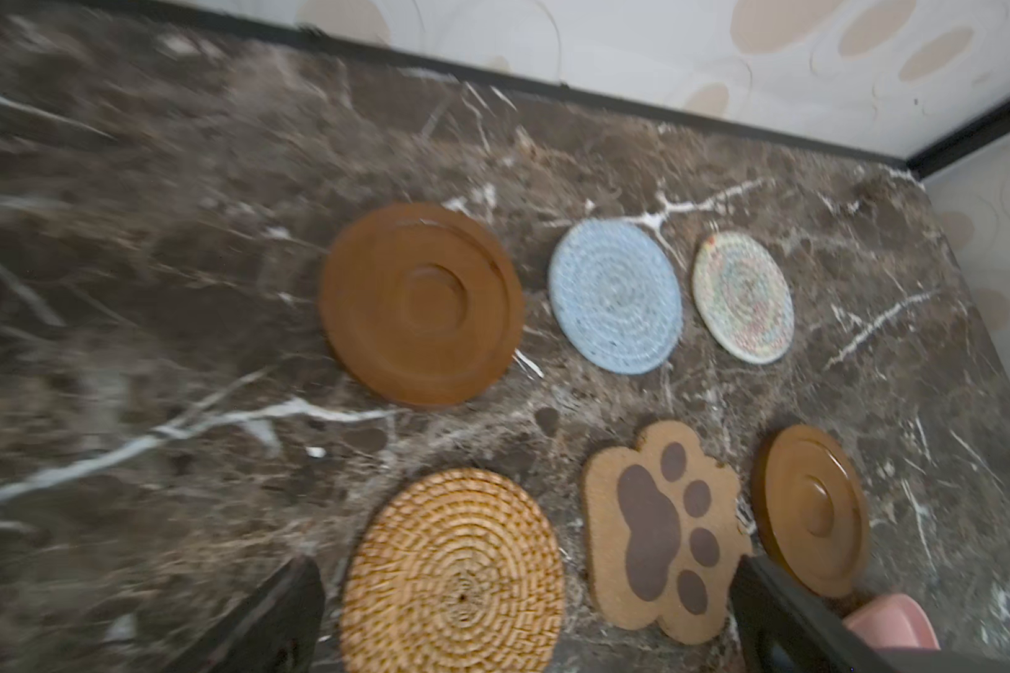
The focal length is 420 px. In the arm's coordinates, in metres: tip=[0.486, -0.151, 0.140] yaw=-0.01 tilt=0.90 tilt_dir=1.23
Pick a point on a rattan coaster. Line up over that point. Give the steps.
Rattan coaster: pixel (454, 588)
Going straight down, the gripper lands at: (429, 552)
Offset right in the image ≈ 0.013 m
Offset up in the image ≈ -0.015 m
Image right, in the arm's axes = (cos(yaw), sin(yaw)) = (cos(-0.01), sin(-0.01)) = (1.000, -0.010)
Image up, in the arm's axes = (-sin(yaw), cos(yaw)) = (0.010, 1.000)
Move = offset right × image right + offset up × image up = 0.013 × (1.000, -0.010) + (-0.015) × (0.010, 1.000) = (0.013, -0.015) m
Target = tip + move = (0.486, -0.151) + (0.013, -0.015) = (0.499, -0.166) m
Length of the move = √(0.013² + (-0.015)²) = 0.01985 m
Lined up before moving (within 0.02 m)? 0.01985 < 0.02, so yes
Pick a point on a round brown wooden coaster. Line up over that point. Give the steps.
Round brown wooden coaster: pixel (420, 289)
Going straight down, the gripper lands at: (429, 552)
Offset right in the image ≈ -0.015 m
Offset up in the image ≈ 0.125 m
Image right, in the arm's axes = (cos(yaw), sin(yaw)) = (cos(-0.01), sin(-0.01)) = (1.000, -0.010)
Image up, in the arm's axes = (-sin(yaw), cos(yaw)) = (0.010, 1.000)
Move = offset right × image right + offset up × image up = -0.015 × (1.000, -0.010) + 0.125 × (0.010, 1.000) = (-0.014, 0.125) m
Target = tip + move = (0.486, -0.151) + (-0.014, 0.125) = (0.472, -0.026) m
Length of the move = √((-0.014)² + 0.125²) = 0.126 m
Lined up before moving (within 0.02 m)? 0.126 ≥ 0.02, so no
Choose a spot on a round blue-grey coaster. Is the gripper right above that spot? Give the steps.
Round blue-grey coaster: pixel (611, 278)
Going straight down, the gripper lands at: (429, 552)
Offset right in the image ≈ 0.110 m
Offset up in the image ≈ 0.157 m
Image right, in the arm's axes = (cos(yaw), sin(yaw)) = (cos(-0.01), sin(-0.01)) = (1.000, -0.010)
Image up, in the arm's axes = (-sin(yaw), cos(yaw)) = (0.010, 1.000)
Move = offset right × image right + offset up × image up = 0.110 × (1.000, -0.010) + 0.157 × (0.010, 1.000) = (0.112, 0.156) m
Target = tip + move = (0.486, -0.151) + (0.112, 0.156) = (0.598, 0.005) m
Length of the move = √(0.112² + 0.156²) = 0.192 m
Lined up (within 0.02 m)? 0.192 ≥ 0.02, so no
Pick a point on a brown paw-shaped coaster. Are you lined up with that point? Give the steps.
Brown paw-shaped coaster: pixel (668, 541)
Going straight down, the gripper lands at: (429, 552)
Offset right in the image ≈ 0.141 m
Offset up in the image ≈ 0.000 m
Image right, in the arm's axes = (cos(yaw), sin(yaw)) = (cos(-0.01), sin(-0.01)) = (1.000, -0.010)
Image up, in the arm's axes = (-sin(yaw), cos(yaw)) = (0.010, 1.000)
Move = offset right × image right + offset up × image up = 0.141 × (1.000, -0.010) + 0.000 × (0.010, 1.000) = (0.141, -0.001) m
Target = tip + move = (0.486, -0.151) + (0.141, -0.001) = (0.627, -0.152) m
Length of the move = √(0.141² + (-0.001)²) = 0.141 m
Lined up (within 0.02 m)? 0.141 ≥ 0.02, so no
